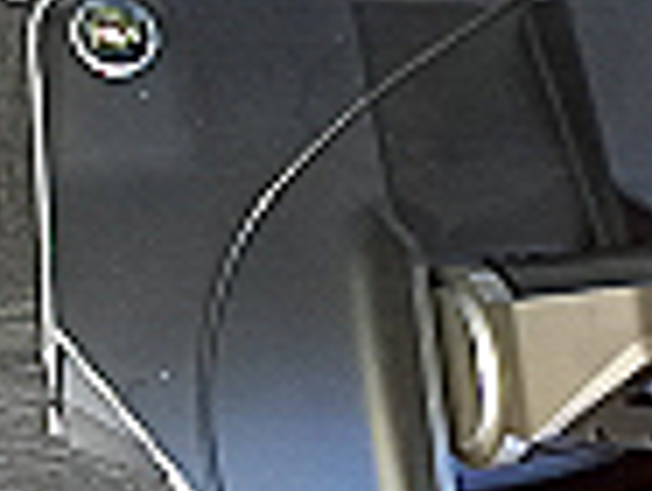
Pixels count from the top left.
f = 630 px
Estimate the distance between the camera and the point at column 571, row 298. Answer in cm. 29 cm
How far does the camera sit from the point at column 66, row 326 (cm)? 38 cm
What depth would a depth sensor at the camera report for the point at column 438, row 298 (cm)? 39 cm
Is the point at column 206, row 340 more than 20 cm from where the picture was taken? yes
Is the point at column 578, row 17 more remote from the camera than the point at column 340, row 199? yes
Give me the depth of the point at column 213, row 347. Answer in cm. 39 cm
